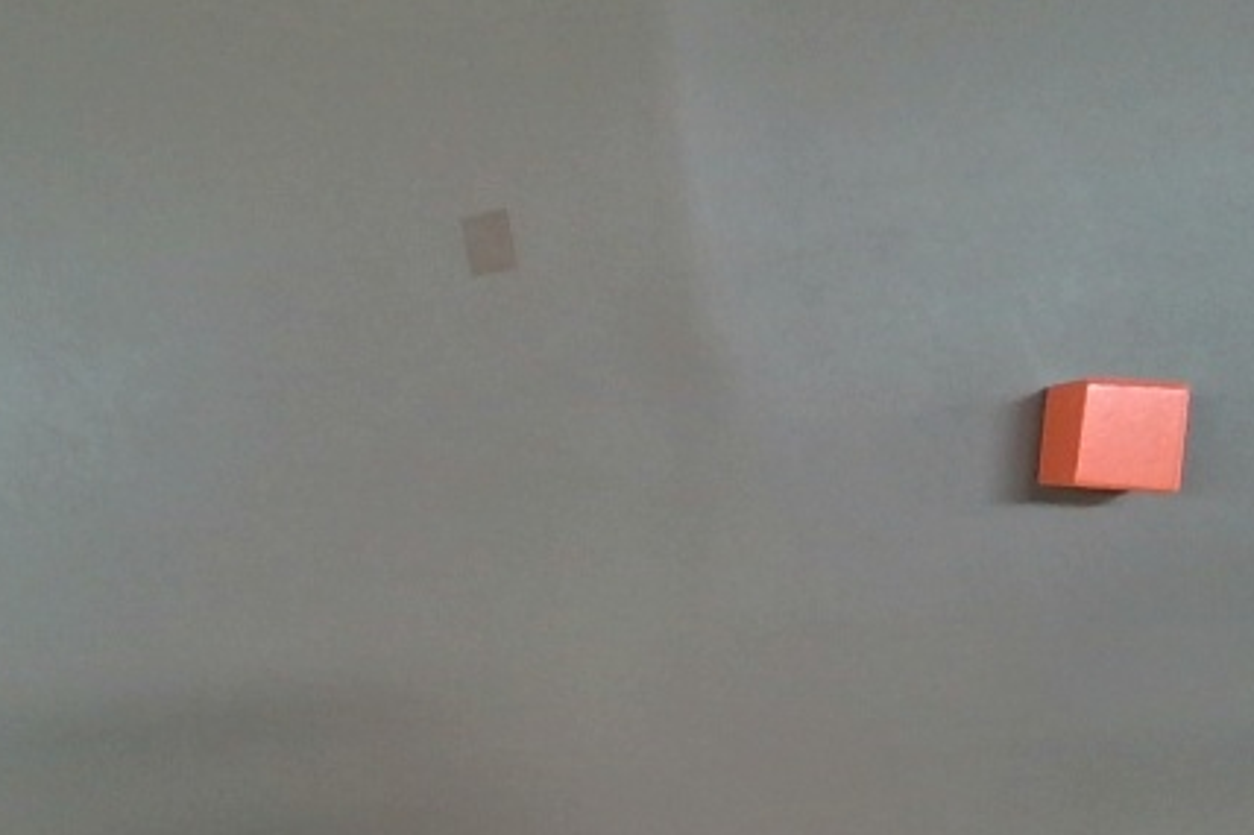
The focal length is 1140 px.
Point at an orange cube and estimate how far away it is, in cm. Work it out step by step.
Position in the image: (1114, 438)
Edge pixels: (1110, 490), (1115, 379)
Size in the image = sqrt((1115 - 1110)^2 + (490 - 379)^2) = 111 px
Actual size ≈ 5.0 cm
Distance from the camera = focal length * actual size / size in the image = 1140 * 5.0 / 111 = 51.4 cm
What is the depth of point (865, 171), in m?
0.55
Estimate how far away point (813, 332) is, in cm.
55.9
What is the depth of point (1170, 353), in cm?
55.6
